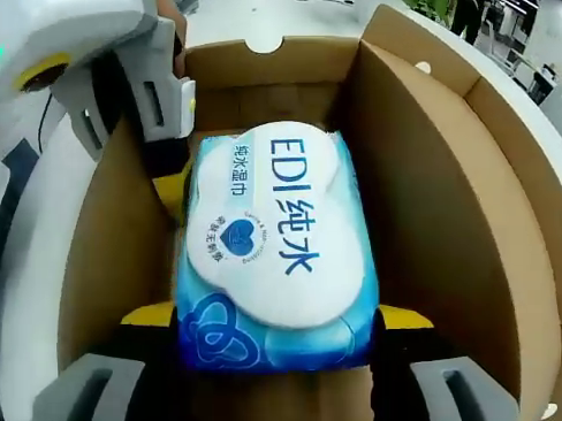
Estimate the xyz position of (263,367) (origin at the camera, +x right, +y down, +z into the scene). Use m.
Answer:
(-0.006, 0.065, 0.085)

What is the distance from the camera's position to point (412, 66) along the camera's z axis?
0.164 meters

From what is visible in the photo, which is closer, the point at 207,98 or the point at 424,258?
the point at 424,258

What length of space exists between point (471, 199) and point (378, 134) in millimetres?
86

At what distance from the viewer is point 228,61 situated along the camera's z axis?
156 millimetres

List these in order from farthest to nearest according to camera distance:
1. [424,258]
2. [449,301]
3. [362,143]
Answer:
[362,143] → [424,258] → [449,301]

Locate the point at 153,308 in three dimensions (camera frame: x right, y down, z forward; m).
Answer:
(-0.054, 0.044, 0.089)

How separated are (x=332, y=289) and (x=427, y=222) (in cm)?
6.1

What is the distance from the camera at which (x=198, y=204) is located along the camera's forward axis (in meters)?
0.109

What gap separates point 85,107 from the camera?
3.68 inches

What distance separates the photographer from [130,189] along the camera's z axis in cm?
10.9

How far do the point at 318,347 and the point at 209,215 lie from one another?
0.073 meters

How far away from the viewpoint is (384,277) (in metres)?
0.143

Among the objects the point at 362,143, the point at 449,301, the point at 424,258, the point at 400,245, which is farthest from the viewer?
the point at 362,143

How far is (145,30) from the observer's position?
0.233ft

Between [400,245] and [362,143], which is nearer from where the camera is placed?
[400,245]

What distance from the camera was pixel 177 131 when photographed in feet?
0.379

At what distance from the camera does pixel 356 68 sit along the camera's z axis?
163 mm

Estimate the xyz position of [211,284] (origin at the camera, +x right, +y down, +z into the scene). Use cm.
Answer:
(-2.7, 3.0, 9.1)

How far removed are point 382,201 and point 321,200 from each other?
61 mm

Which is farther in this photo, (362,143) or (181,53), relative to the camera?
(362,143)

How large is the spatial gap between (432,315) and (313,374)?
0.246 feet

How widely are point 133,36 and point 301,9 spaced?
0.680 meters
